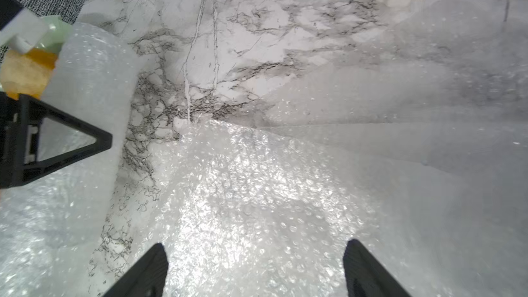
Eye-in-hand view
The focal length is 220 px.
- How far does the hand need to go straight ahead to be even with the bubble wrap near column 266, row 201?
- 12.9 cm
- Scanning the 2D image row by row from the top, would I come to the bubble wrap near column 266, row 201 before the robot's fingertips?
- yes
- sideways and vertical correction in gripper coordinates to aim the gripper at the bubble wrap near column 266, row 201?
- right by 1.9 cm and down by 8.6 cm
